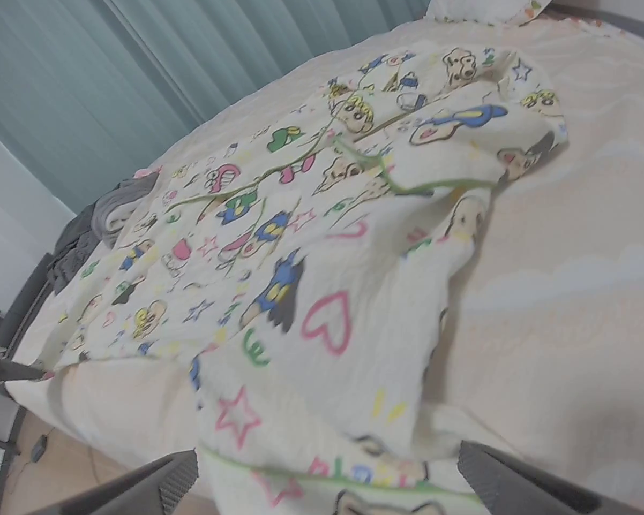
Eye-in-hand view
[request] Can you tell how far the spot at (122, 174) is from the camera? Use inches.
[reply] It's roughly 74 inches from the lens.
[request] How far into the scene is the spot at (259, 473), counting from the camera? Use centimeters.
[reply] 9 centimeters, roughly.
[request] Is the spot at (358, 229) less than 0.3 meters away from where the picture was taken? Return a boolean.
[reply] true
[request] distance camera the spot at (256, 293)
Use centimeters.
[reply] Maybe 16 centimeters.
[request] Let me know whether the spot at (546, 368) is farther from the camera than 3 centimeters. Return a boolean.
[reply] true
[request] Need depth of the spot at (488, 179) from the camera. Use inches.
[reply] I'd say 5 inches.
